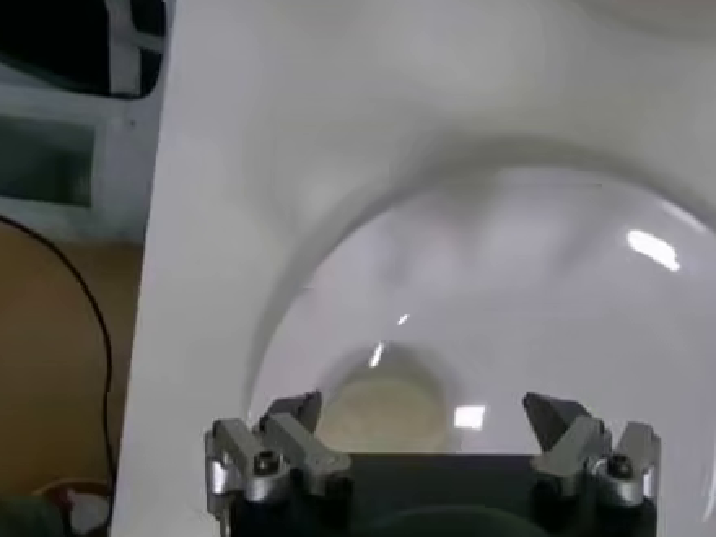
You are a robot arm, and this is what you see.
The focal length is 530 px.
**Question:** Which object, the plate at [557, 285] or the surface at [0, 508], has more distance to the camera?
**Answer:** I think the surface at [0, 508].

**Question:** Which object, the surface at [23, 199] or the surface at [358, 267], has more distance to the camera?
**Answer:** I think the surface at [23, 199].

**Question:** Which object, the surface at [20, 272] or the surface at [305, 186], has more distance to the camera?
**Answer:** I think the surface at [20, 272].

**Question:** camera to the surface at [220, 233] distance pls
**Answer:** I'd estimate 31.1 centimeters.

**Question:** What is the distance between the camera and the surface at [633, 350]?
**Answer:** Around 29.7 centimeters.

